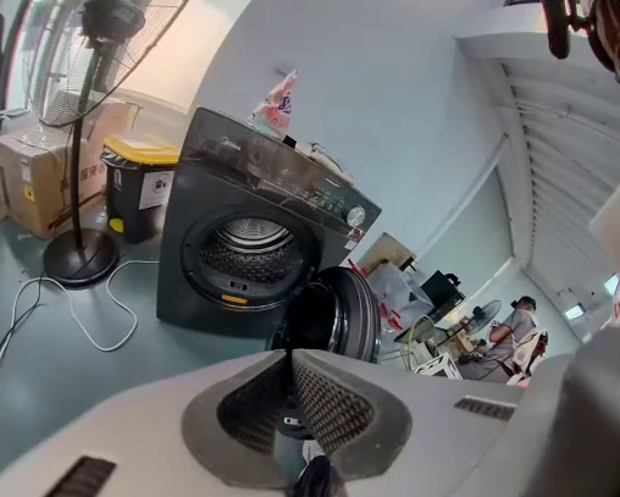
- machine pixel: 249,242
